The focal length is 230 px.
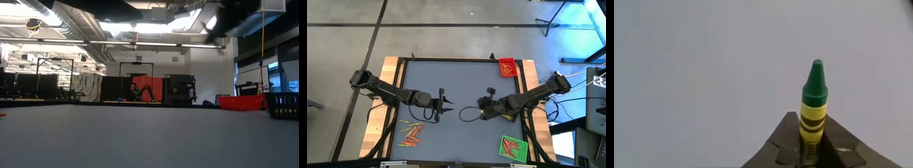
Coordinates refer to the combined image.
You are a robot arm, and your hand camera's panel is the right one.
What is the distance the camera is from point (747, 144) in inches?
10.32

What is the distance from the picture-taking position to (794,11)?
34.8cm

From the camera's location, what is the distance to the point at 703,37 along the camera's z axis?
296 millimetres

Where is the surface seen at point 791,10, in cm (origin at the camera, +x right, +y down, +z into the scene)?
(4.4, -11.2, 34.7)

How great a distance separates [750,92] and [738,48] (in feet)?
0.203

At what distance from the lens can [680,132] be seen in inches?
9.88

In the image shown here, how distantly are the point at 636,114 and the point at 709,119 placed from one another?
7.2 centimetres

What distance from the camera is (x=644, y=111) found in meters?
0.251

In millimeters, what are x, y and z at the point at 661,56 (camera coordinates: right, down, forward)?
(-115, -31, 275)

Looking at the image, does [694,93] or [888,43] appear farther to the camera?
[888,43]

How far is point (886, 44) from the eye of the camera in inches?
14.69

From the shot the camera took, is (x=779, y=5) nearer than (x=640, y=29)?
No

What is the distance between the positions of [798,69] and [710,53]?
11.6cm

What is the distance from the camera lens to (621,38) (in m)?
0.272

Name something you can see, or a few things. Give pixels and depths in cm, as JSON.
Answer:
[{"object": "single crayon", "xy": [810, 130], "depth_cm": 8.0}]

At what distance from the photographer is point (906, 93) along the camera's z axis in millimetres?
346

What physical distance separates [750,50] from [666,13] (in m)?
0.111

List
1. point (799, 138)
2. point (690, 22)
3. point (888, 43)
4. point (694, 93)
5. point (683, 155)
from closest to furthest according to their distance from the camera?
point (799, 138), point (683, 155), point (694, 93), point (690, 22), point (888, 43)
